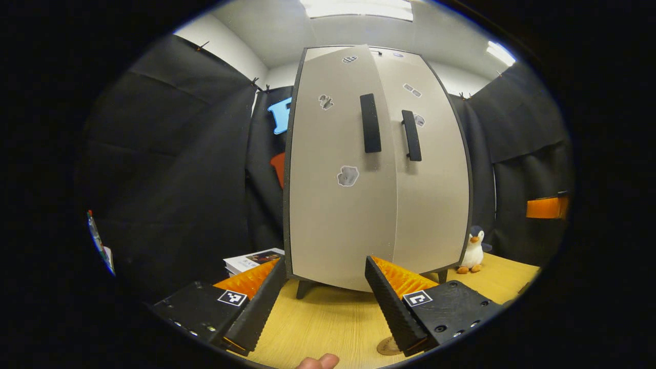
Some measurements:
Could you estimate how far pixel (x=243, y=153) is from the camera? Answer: 0.732 m
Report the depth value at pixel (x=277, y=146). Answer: 0.754 m
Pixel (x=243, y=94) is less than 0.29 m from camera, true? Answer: no
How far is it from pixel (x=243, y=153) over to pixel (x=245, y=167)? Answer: 0.086 m
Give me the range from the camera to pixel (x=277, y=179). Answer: 0.750 m
